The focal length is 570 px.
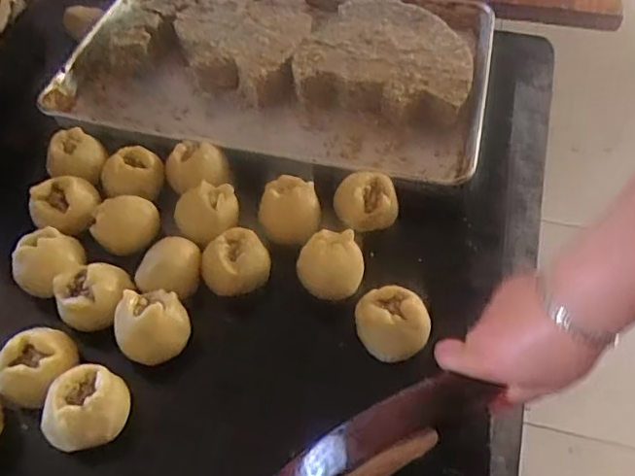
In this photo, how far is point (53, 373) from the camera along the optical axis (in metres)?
0.556

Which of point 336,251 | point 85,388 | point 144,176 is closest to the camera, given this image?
point 85,388

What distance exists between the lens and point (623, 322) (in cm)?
38.1

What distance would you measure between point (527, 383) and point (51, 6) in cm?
110.8

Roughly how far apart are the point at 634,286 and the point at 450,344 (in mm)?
139

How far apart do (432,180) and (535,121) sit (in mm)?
222

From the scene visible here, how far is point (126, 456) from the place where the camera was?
0.592 meters

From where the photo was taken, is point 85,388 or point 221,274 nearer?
point 85,388

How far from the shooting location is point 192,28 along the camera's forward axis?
89.0cm

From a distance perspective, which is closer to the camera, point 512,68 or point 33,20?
point 512,68

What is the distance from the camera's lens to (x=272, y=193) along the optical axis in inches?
26.73

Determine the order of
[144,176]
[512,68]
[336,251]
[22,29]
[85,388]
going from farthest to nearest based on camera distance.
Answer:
[22,29] > [512,68] > [144,176] > [336,251] > [85,388]

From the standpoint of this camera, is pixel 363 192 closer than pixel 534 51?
Yes

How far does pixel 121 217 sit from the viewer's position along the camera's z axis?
65.2 centimetres

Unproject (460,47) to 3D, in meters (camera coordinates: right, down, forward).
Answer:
(0.209, -0.280, 0.841)

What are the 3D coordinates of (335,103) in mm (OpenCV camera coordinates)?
(25, -195, 833)

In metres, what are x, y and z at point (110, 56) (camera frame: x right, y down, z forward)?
(-0.315, -0.276, 0.873)

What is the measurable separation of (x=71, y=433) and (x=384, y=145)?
0.527 metres

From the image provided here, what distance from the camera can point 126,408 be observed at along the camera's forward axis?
1.796 feet

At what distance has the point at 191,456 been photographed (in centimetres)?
60.6

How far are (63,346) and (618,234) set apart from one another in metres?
0.504

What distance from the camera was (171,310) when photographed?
589 millimetres

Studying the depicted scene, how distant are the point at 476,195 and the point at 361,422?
0.414 m
